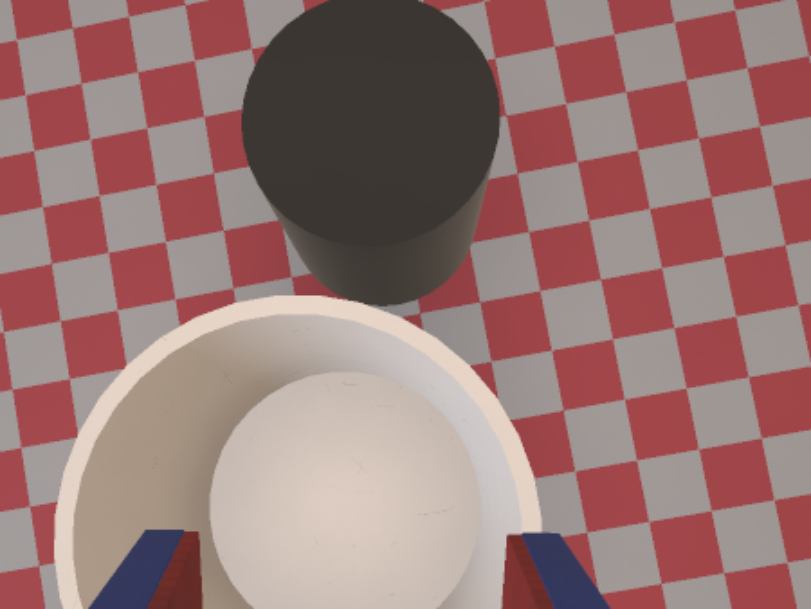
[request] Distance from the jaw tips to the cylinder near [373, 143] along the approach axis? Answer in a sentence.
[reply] I'd say 7.0 cm.
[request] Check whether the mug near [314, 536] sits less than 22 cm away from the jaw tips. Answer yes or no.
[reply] yes
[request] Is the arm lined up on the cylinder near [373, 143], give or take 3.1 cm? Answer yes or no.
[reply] no
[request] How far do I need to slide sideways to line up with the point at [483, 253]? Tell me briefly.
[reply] 3.4 cm to the right, roughly.
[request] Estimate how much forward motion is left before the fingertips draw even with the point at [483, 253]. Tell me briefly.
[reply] The point at [483, 253]: 12.1 cm.
